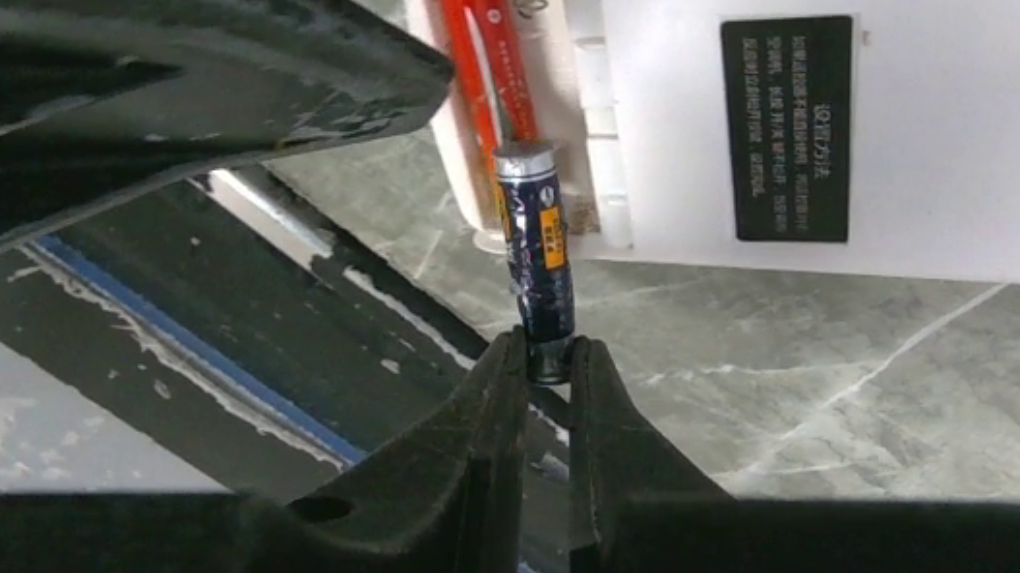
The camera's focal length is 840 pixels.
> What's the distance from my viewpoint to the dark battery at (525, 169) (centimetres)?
The dark battery at (525, 169) sits about 13.0 centimetres away.
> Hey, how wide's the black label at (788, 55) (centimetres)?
Looks like 1.6 centimetres.
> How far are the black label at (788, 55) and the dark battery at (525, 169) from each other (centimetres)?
The distance is about 4.3 centimetres.
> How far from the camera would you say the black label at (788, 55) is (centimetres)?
Maybe 11.2 centimetres.
